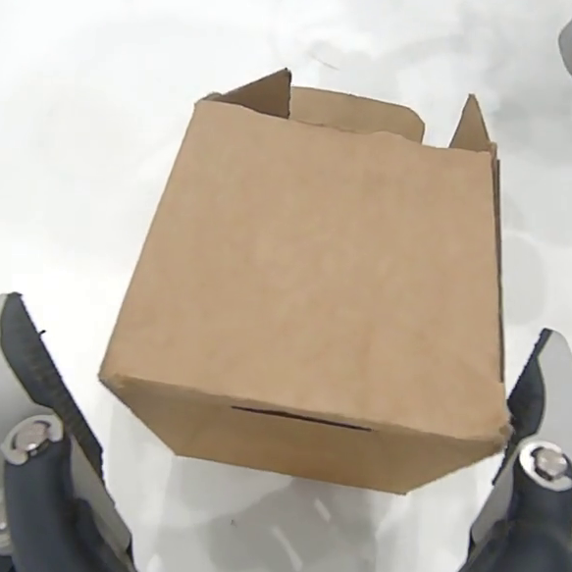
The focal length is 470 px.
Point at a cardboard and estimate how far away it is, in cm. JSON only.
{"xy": [310, 317], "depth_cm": 9.2}
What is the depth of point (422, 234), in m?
0.10
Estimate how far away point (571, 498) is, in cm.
7.9
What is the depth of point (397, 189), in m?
0.11
